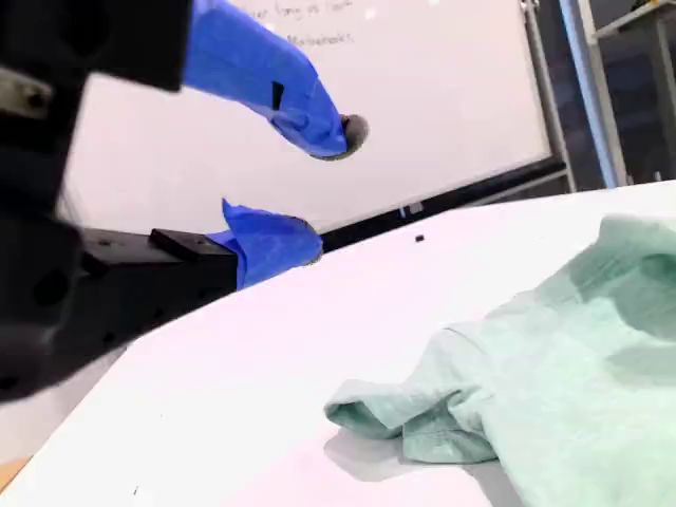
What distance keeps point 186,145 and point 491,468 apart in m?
0.76

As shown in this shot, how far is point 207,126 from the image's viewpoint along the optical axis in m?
0.79

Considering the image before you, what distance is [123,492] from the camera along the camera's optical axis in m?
0.20

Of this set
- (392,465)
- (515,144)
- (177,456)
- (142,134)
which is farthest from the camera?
(515,144)

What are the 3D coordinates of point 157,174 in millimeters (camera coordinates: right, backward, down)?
(-337, -762, -127)

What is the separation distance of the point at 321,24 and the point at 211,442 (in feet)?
2.71

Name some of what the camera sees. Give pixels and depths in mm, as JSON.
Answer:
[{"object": "sleeve", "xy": [406, 416], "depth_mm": 165}]

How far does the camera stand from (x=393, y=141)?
912mm

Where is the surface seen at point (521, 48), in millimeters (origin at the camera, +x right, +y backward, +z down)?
(346, -1005, -470)

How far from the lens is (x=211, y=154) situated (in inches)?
31.15

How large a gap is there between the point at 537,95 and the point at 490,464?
1.05m

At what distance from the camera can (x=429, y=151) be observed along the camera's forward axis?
944mm

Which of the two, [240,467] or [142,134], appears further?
[142,134]

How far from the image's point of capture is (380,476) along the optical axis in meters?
0.15

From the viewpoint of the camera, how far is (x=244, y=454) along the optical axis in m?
0.20

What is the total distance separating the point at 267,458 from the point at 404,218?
0.80m

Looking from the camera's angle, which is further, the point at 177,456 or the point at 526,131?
the point at 526,131

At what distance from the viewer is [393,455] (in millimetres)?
163
